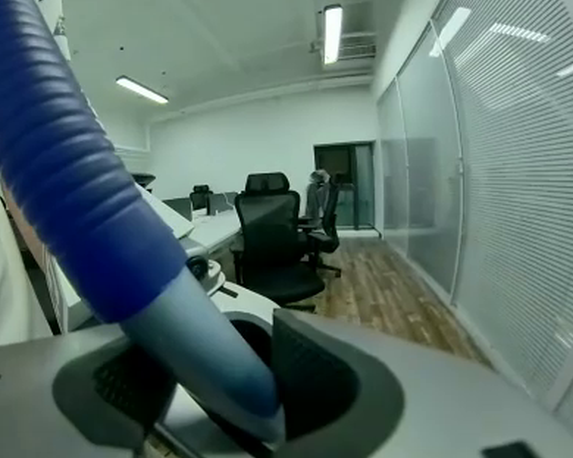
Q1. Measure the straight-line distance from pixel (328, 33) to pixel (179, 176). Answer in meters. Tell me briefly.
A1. The 3D distance between pixel (328, 33) and pixel (179, 176) comes to 3.87 m.

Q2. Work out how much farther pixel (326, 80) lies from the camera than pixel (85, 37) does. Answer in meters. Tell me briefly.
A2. The extra depth of pixel (326, 80) over pixel (85, 37) is 1.96 m.

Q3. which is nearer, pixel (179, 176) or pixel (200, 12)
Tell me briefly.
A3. In the comparison between pixel (179, 176) and pixel (200, 12), the closer to the camera is pixel (200, 12).

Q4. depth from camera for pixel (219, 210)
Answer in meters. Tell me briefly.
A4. Seen from the camera, pixel (219, 210) lies at a depth of 2.48 m.

